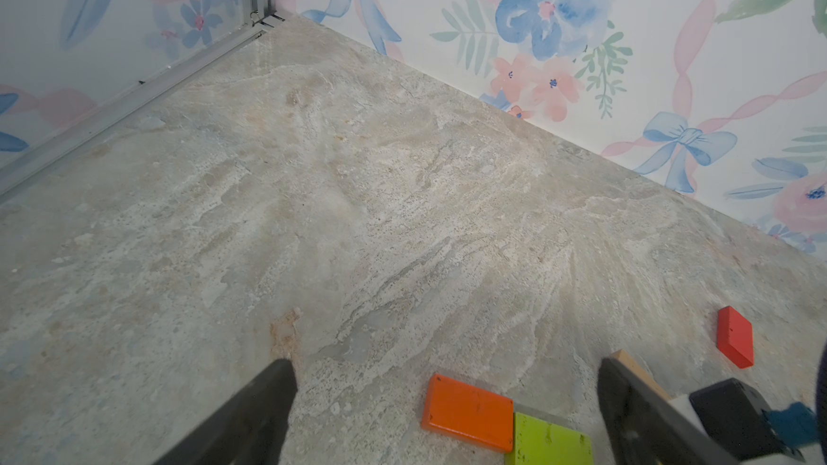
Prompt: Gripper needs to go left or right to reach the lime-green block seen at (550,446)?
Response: right

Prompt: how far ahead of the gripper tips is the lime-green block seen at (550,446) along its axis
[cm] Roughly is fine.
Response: 6 cm

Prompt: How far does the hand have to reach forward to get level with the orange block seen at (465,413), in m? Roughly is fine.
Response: 0.06 m

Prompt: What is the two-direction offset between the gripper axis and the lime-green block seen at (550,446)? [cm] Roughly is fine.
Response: 7 cm to the right, then 15 cm down

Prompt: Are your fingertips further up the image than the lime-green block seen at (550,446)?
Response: yes

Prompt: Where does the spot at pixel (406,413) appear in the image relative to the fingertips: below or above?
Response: below

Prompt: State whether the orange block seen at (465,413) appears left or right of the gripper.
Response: right

